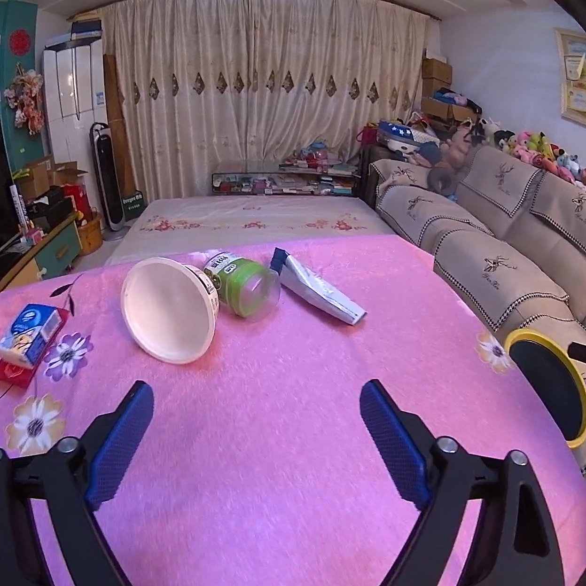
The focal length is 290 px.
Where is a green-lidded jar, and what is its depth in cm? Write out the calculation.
Position in the image: (249, 287)
Edges: (204, 266), (276, 303)
Apparent size = sqrt((276 - 204)^2 + (303 - 266)^2) = 81 px
Actual size ≈ 8.2 cm
Depth = focal length * actual size / apparent size = 290 * 8.2 / 81 = 29.4 cm
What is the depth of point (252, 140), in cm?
236.6
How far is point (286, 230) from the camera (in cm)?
168.4
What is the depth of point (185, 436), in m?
0.194
